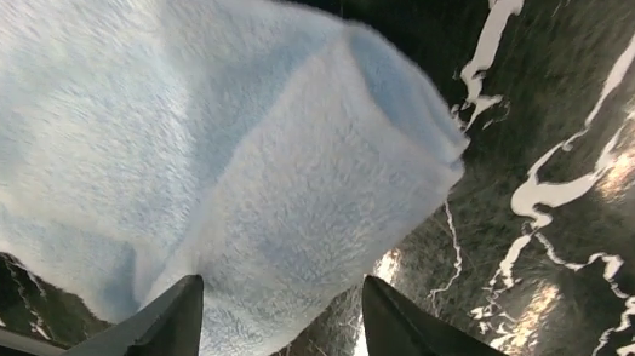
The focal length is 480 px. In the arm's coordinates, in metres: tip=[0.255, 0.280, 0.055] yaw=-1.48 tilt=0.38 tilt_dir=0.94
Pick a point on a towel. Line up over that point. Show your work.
Towel: at (127, 122)
Going straight down, the gripper lands at: (282, 284)
Error right in the image ≈ -0.064 m
Error up in the image ≈ 0.037 m
Image right, in the arm's axes = (cos(yaw), sin(yaw)) = (cos(-1.48), sin(-1.48)) = (0.091, -0.996)
Image up, in the arm's axes = (-sin(yaw), cos(yaw)) = (0.996, 0.091)
Move = error right * image right + error up * image up = -0.064 * (0.091, -0.996) + 0.037 * (0.996, 0.091) = (0.031, 0.067) m
Goal = tip + move = (0.255, 0.280) + (0.031, 0.067) = (0.286, 0.347) m
Distance to move = sqrt(0.031^2 + 0.067^2) = 0.074 m
Lined up already (within 0.02 m)? 0.074 >= 0.02, so no
